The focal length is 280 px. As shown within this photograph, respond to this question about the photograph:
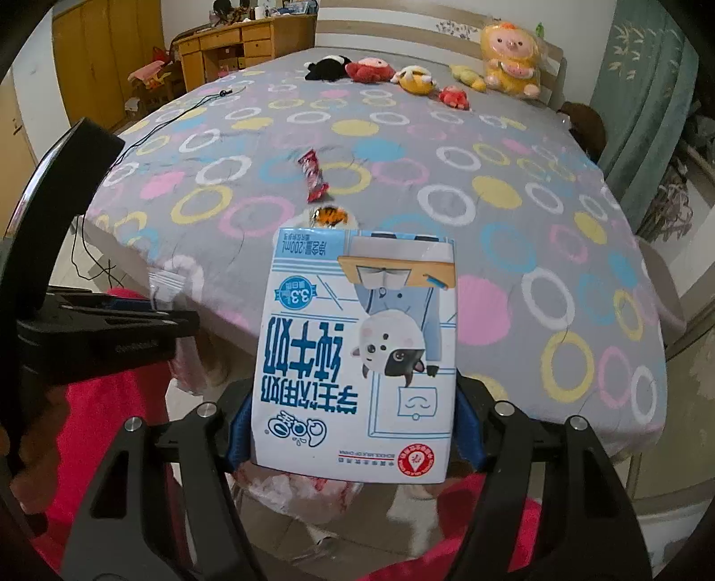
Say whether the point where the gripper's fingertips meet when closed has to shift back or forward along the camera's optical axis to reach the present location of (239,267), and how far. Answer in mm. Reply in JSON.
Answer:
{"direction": "forward", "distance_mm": 192}

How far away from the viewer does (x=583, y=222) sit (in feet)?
1.497

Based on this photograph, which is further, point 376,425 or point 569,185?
point 569,185

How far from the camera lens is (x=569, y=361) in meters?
0.273

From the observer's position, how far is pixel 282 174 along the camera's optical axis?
438 mm

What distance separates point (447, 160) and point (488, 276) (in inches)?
12.12

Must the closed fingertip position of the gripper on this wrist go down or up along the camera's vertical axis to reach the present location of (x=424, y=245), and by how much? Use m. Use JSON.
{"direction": "up", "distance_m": 0.050}

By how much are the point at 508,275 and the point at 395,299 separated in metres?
0.332

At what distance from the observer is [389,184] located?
0.444m

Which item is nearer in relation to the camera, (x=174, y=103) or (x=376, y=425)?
(x=376, y=425)

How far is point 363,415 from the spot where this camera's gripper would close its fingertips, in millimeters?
55

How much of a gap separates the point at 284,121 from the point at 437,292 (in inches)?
26.84

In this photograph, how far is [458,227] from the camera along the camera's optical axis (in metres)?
0.395

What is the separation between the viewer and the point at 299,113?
0.618 meters

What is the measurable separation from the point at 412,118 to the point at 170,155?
64.0cm

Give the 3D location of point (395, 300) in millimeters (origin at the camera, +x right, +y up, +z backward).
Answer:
(11, -4, -84)

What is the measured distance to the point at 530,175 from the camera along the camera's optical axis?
1.766ft

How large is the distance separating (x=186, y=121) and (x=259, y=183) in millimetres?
546

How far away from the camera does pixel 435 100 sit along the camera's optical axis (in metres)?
0.802

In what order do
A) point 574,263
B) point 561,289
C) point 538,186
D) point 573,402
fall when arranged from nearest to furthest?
point 573,402 < point 561,289 < point 574,263 < point 538,186

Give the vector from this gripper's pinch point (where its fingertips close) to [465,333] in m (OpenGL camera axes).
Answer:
(0.120, -0.016, -0.161)

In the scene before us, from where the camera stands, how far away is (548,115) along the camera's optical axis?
1.036 m

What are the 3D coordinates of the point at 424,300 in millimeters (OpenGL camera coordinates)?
(20, -4, -83)

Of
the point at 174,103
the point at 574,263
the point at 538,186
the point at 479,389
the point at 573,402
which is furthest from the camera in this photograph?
the point at 174,103

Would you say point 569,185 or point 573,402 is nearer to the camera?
point 573,402

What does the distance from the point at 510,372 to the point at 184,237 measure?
0.466 m

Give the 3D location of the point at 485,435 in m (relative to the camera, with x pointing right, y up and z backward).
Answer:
(0.037, -0.043, -0.064)
